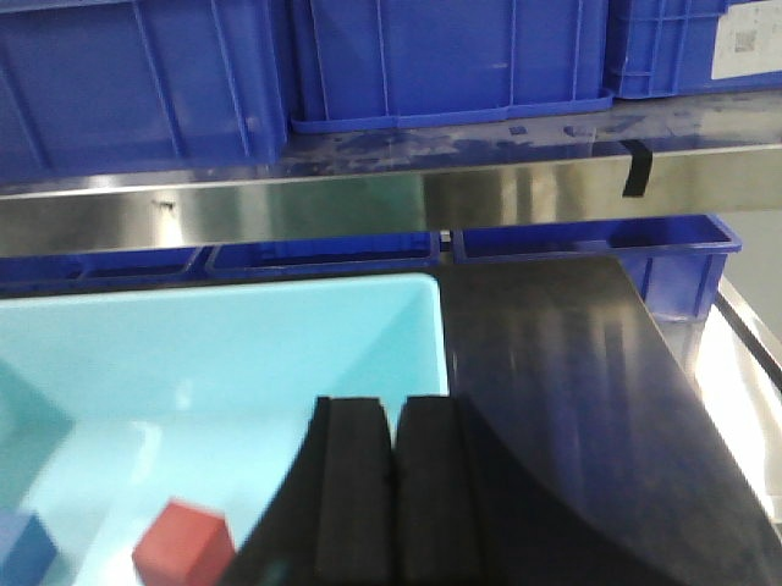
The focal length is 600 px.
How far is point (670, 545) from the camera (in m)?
0.327
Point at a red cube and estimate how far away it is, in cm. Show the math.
Location: (186, 549)
Endpoints: (139, 543), (231, 543)
Size in the image = 231 - 139 = 92 px
Physical size ≈ 4.5 cm
Distance from the camera = focal length × physical size / size in the image = 600 × 4.5 / 92 = 29.3 cm
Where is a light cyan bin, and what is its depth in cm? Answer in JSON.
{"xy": [148, 397], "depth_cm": 42.0}
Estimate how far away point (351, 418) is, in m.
0.106
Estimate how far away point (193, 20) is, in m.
0.539
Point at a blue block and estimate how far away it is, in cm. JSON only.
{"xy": [28, 552], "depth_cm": 32.1}
